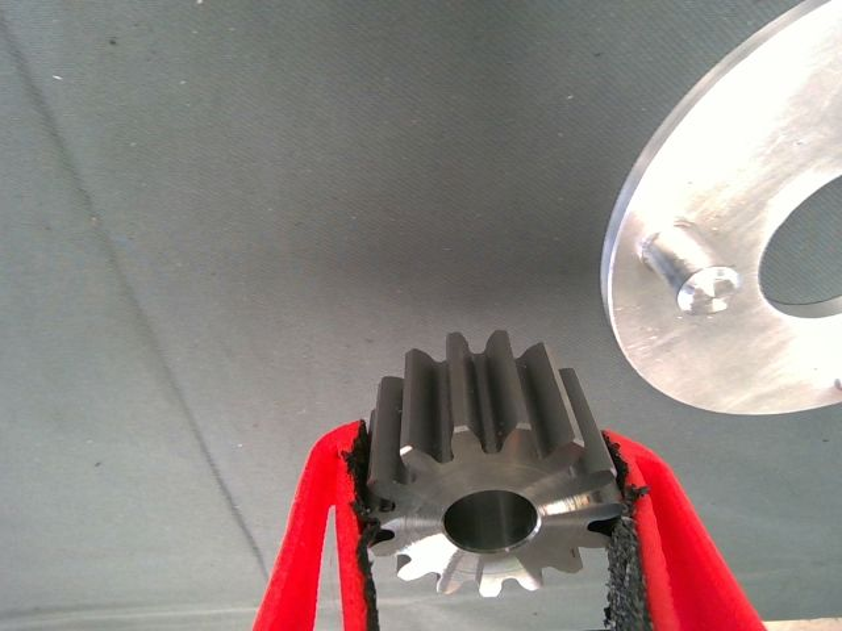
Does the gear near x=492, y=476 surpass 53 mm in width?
No.
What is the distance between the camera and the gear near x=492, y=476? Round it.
0.08 m.
